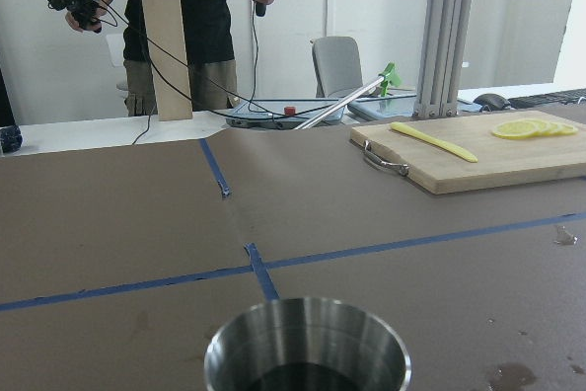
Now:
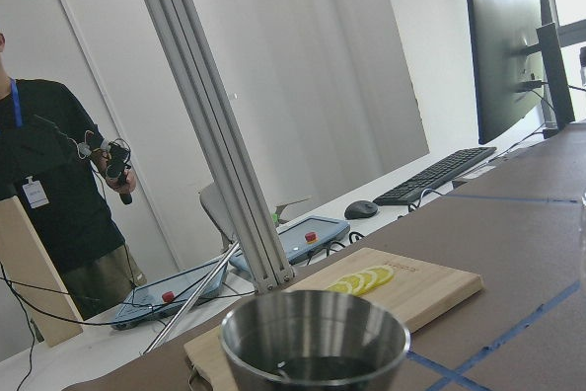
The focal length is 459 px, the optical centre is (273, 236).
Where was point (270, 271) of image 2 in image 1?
[439, 99]
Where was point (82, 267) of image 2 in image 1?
[193, 64]
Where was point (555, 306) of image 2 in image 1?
out of view
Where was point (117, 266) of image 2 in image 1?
[222, 78]
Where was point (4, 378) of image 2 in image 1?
[116, 129]
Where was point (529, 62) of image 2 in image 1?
out of view
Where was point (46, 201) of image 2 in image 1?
out of view
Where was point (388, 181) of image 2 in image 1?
[519, 90]
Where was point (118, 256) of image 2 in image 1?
[226, 69]
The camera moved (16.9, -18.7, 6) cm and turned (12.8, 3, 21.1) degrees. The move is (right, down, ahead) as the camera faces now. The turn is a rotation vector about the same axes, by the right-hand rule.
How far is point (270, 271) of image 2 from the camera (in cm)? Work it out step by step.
Same point in image 1: (439, 99)
Lens distortion: small
Without the rotation = (439, 99) rotated by (-12.8, -3, -21.1) degrees = (367, 162)
Disparity in y = 162 - 271 = -109 px
Pixels from centre = 162 - 236 = -74 px
Depth = (focal length · move down - pixels from centre · move ahead) / disparity = (459 · (-18.7) - (-74) · 6) / (-109) = (-8583.3 - (-444)) / (-109) = -8139.3 / (-109) = 74.7 cm
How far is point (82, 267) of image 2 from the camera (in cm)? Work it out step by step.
Same point in image 1: (193, 64)
Lens distortion: small
Without the rotation = (193, 64) rotated by (-12.8, -3, -21.1) degrees = (136, 212)
Disparity in y = 212 - 267 = -55 px
Pixels from centre = 212 - 236 = -24 px
Depth = (focal length · move down - pixels from centre · move ahead) / disparity = (459 · (-18.7) - (-24) · 6) / (-55) = (-8583.3 - (-144)) / (-55) = -8439.3 / (-55) = 153.4 cm
